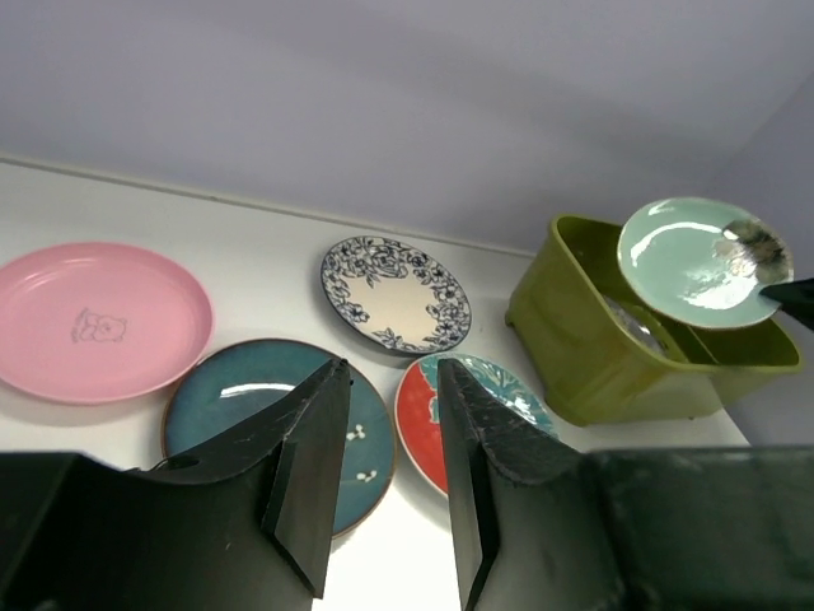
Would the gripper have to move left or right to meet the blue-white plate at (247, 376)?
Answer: Confirmed: left.
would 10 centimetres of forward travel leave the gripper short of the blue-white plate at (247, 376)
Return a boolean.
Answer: true
